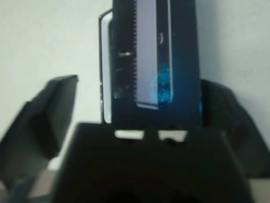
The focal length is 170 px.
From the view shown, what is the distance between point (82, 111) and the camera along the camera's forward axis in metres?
0.182

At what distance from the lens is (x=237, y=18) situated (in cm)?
10.9

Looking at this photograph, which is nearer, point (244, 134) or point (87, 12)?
point (244, 134)

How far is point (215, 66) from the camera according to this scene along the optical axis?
11.3 cm

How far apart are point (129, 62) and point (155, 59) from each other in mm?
17

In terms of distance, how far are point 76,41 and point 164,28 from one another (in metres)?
0.141

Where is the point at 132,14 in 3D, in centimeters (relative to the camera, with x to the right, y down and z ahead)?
(-0.1, -5.6, 10.7)

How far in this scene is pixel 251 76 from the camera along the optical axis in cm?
10.0

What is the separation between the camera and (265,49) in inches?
3.86

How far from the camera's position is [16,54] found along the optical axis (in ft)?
0.995

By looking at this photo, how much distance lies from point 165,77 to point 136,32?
0.113ft

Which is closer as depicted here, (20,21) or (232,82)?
(232,82)

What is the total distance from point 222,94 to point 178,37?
4.2 centimetres

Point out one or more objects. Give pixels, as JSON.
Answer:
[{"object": "box", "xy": [105, 65]}]

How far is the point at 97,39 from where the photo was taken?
18.5 centimetres

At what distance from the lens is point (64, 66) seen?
0.695 feet

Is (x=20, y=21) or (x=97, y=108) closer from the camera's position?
(x=97, y=108)

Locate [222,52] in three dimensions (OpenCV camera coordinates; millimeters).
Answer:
(59, -33, 111)
